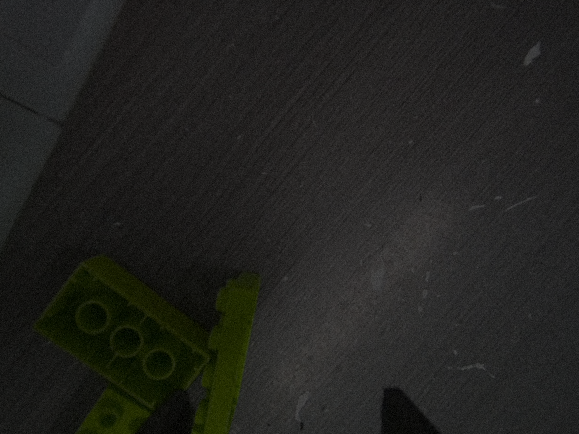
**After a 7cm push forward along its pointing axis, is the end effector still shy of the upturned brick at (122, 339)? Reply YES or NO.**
NO

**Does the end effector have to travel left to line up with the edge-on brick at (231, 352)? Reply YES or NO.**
YES

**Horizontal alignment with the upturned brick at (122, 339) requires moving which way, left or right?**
Left

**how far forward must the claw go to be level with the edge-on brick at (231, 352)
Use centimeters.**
Around 3.0cm

